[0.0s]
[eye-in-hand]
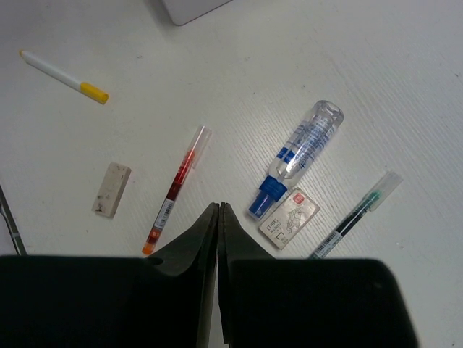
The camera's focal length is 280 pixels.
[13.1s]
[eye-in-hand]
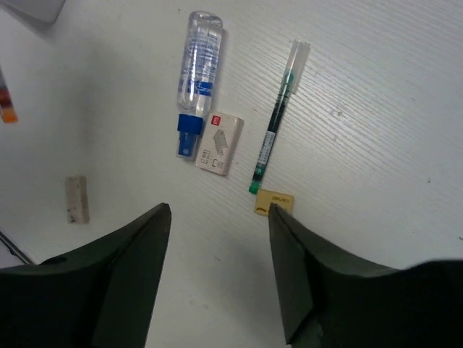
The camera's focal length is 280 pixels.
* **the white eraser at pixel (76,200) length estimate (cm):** 5.2
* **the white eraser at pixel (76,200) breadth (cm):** 2.2
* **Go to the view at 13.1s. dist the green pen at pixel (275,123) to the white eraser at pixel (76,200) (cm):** 23.3
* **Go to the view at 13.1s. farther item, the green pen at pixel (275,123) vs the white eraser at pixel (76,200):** white eraser
